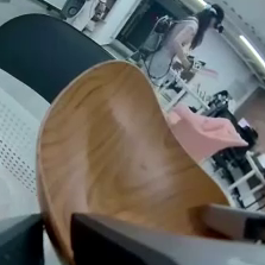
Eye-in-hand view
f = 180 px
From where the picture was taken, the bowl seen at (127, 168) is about 21.2 cm away.
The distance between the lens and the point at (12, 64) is 35.0 cm.
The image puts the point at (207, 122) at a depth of 234.1 cm.
